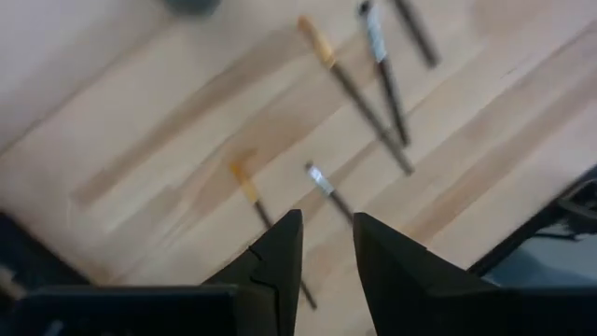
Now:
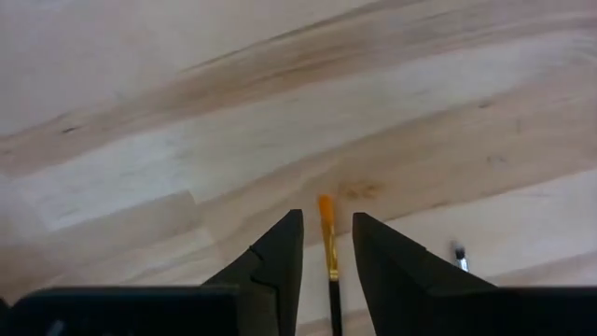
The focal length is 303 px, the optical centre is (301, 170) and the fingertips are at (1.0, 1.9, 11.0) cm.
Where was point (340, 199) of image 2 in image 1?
[239, 162]
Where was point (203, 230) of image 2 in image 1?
[182, 202]
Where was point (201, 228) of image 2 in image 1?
[180, 202]
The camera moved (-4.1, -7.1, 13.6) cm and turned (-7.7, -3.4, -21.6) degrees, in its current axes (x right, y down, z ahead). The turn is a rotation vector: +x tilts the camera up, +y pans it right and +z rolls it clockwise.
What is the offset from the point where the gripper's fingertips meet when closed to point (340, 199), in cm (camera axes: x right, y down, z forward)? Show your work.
Match in image 1: (239, 162)
Lens distortion: small
With the camera's turn undone = (239, 162) rotated by (7.7, 3.4, 21.6) degrees = (271, 103)
Disparity in y = 103 - 199 = -96 px
Pixels from centre = 103 - 170 = -67 px
Depth = (focal length · move down - pixels from centre · move ahead) / disparity = (303 · (-7.1) - (-67) · 13.6) / (-96) = (-2151.3 - (-911.2)) / (-96) = -1240.1 / (-96) = 12.9 cm
Right of the camera = (x - centre x) · depth / focal length = (340 - 301) · 12.9 / 303 = 1.7 cm
Down from the camera = (y - centre y) · depth / focal length = (199 - 170) · 12.9 / 303 = 1.2 cm
From the fingertips = (right, down, depth) - fingertips = (1.7, 1.2, 12.9) - (1.0, 1.9, 11.0) = (0.7, -0.7, 1.9) cm
Is that point where the fingertips would close? no
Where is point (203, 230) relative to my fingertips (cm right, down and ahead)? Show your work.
Match in image 1: (182, 202)
Lens distortion: small
With the camera's turn undone = (182, 202) rotated by (7.7, 3.4, 21.6) degrees = (206, 120)
Disparity in y = 120 - 230 = -110 px
Pixels from centre = 120 - 170 = -50 px
Depth = (focal length · move down - pixels from centre · move ahead) / disparity = (303 · (-7.1) - (-50) · 13.6) / (-110) = (-2151.3 - (-680)) / (-110) = -1471.3 / (-110) = 13.4 cm
Right of the camera = (x - centre x) · depth / focal length = (203 - 301) · 13.4 / 303 = -4.3 cm
Down from the camera = (y - centre y) · depth / focal length = (230 - 170) · 13.4 / 303 = 2.7 cm
From the fingertips = (right, down, depth) - fingertips = (-4.3, 2.7, 13.4) - (1.0, 1.9, 11.0) = (-5.3, 0.8, 2.4) cm
Is that point where the fingertips would close? no
